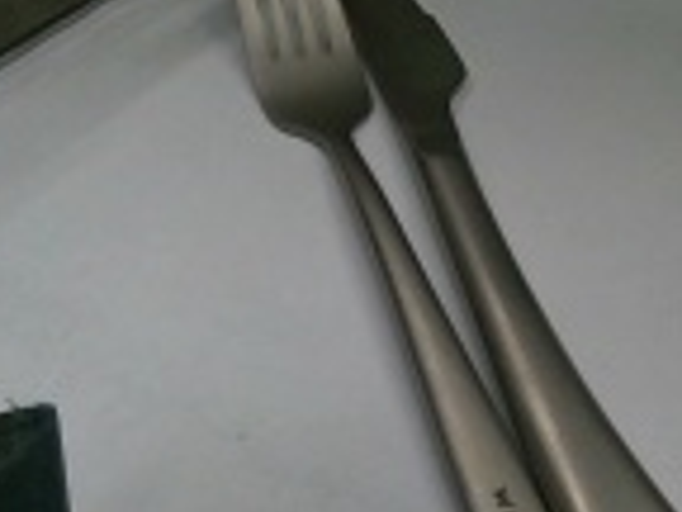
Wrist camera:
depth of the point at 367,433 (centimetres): 16.5
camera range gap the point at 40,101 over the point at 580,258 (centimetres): 3.6
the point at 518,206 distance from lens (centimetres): 20.4
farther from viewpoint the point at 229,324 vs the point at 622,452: point at 229,324
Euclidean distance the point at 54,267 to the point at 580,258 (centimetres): 9.6
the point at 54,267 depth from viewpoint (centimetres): 19.4
